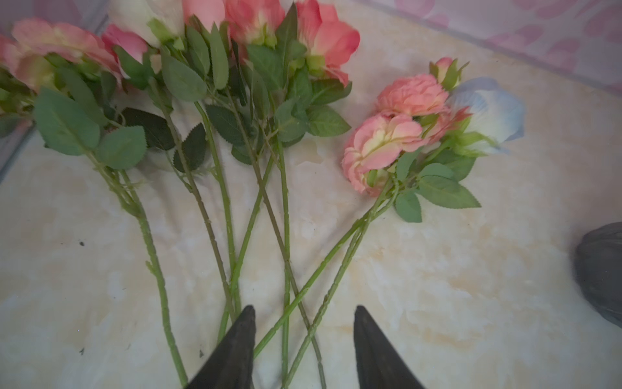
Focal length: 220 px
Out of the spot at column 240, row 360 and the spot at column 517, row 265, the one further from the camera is the spot at column 517, row 265.
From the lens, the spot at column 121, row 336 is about 186 mm away.
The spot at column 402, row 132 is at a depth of 188 mm.
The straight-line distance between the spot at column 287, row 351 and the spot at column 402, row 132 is 203 mm.
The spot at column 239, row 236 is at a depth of 212 mm.
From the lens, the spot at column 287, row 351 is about 188 mm away.
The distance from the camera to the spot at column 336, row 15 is 211 mm.
